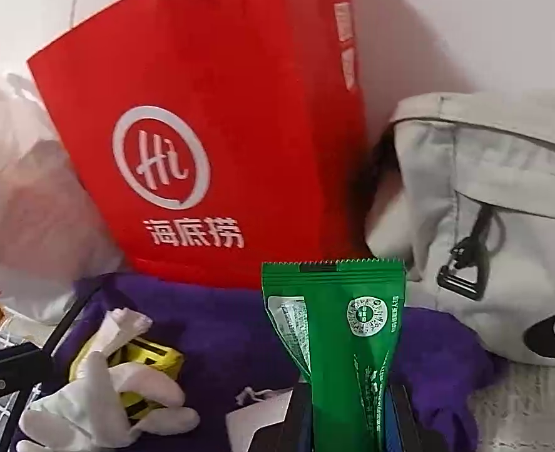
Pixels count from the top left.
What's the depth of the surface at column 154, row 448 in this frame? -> It's 24.2 centimeters away.
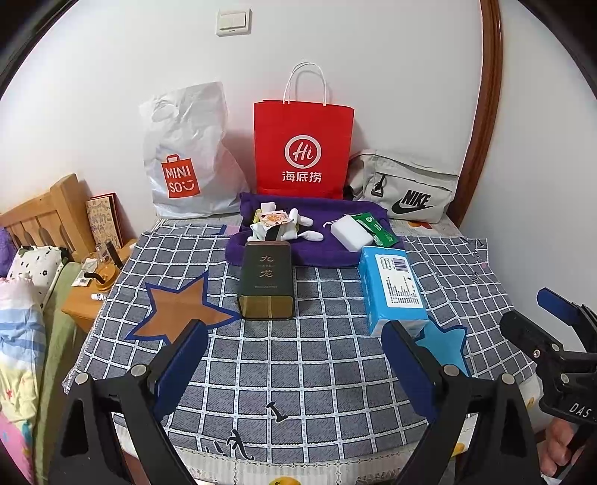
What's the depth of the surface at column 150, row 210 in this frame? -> It's 69.0 centimeters away.
